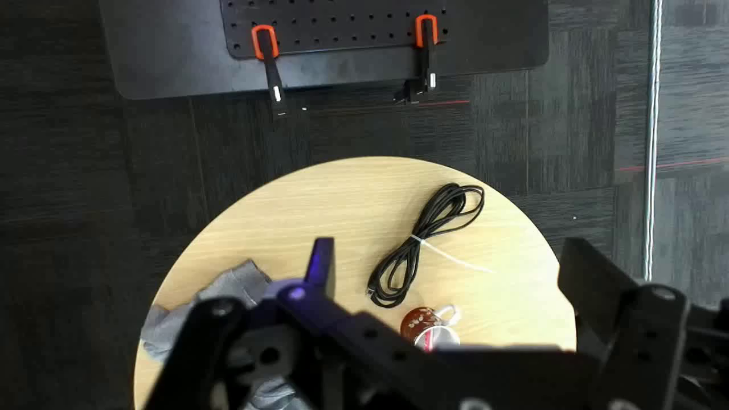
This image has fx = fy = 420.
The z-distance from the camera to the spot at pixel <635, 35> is 1.60 metres.
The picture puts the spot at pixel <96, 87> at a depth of 1.31 metres.
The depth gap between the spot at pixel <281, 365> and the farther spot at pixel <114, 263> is 1.29 metres.
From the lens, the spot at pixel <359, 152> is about 1.50 metres away.
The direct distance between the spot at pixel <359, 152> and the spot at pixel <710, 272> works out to 1.69 metres.
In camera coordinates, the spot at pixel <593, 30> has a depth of 1.57 metres.
